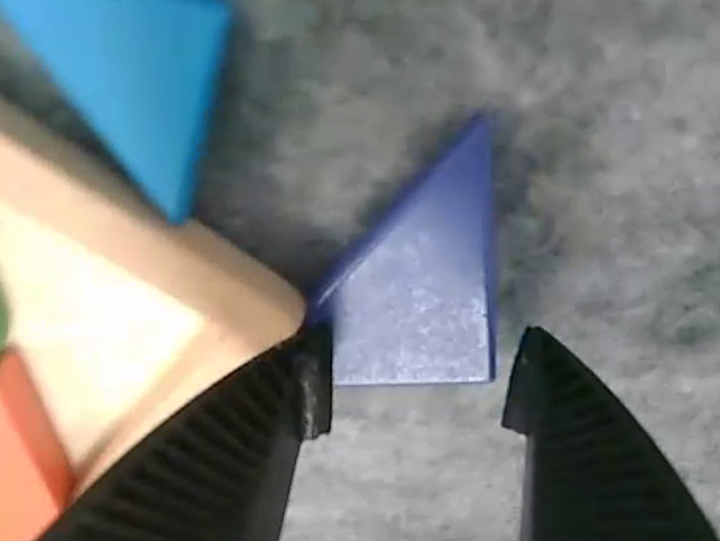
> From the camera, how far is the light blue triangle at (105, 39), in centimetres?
8.8 cm
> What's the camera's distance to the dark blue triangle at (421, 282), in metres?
0.116 m
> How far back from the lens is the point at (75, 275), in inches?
4.6 in
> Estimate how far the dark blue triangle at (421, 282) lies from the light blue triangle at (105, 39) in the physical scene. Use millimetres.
60 mm
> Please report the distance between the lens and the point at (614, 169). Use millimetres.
109 mm
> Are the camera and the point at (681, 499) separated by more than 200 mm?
no
